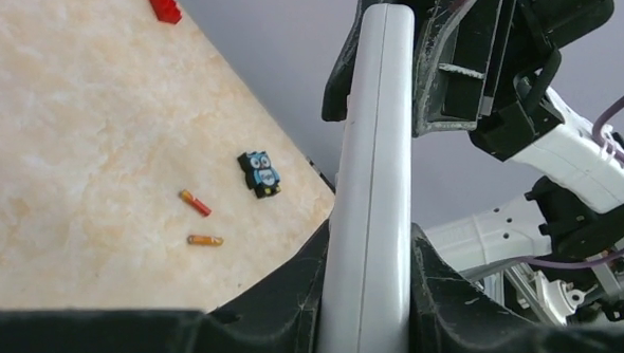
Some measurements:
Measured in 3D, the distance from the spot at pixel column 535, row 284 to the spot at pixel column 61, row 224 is 52.4in.
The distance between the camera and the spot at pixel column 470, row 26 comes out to 7.6in.
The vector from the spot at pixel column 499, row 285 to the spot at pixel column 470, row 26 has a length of 47.6in.
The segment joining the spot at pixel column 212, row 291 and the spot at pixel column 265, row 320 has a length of 19.7in.
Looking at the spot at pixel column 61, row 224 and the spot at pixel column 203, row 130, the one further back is the spot at pixel column 203, row 130.
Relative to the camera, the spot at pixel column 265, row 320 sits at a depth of 3.0in.
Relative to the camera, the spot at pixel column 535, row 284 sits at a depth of 53.6in.
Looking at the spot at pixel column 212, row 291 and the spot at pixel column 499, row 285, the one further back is the spot at pixel column 499, row 285.
